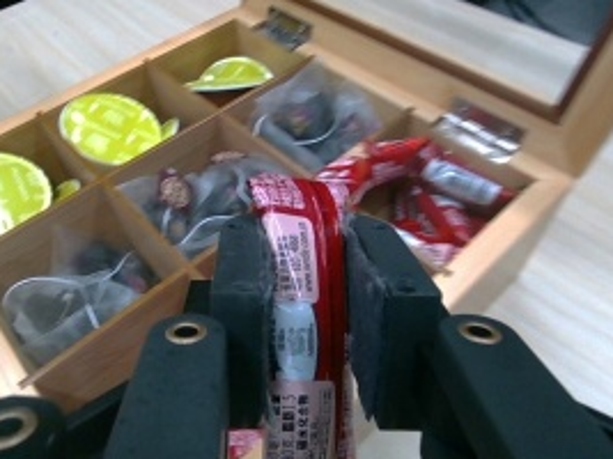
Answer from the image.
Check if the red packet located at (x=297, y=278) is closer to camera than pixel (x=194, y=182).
yep
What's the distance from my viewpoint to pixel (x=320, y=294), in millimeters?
about 82 millimeters
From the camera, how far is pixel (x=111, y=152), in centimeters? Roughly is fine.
about 25 centimeters
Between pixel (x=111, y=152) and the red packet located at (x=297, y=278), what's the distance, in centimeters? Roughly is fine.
about 20 centimeters
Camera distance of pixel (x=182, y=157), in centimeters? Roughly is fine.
about 25 centimeters
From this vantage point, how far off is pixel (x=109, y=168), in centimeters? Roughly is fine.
about 25 centimeters
